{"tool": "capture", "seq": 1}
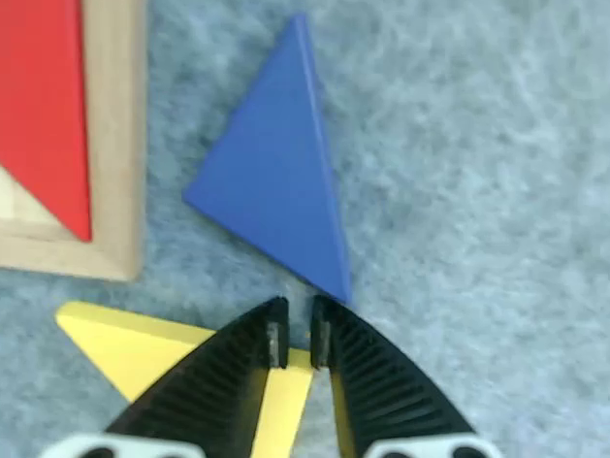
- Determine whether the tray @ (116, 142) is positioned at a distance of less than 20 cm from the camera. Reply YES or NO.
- YES.
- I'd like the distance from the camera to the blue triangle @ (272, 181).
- ~9.4 cm.
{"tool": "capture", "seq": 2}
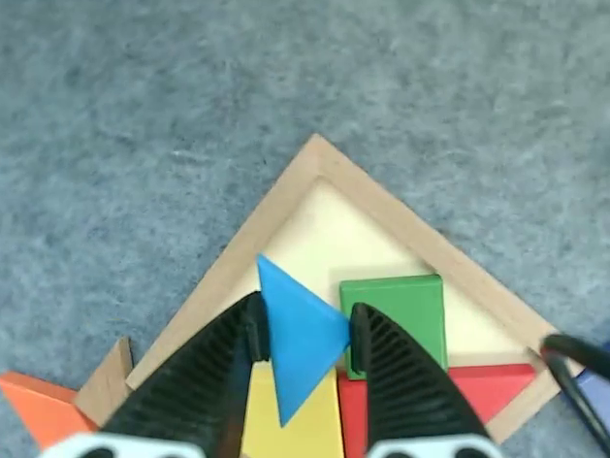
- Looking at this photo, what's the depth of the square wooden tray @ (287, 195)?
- ~15.4 cm.
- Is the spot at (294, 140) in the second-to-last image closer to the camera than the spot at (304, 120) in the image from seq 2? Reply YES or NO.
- YES.
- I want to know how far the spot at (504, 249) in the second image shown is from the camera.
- ~14.9 cm.
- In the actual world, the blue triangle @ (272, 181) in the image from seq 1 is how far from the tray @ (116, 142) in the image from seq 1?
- ~3.3 cm.
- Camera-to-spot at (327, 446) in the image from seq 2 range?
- ~16.2 cm.
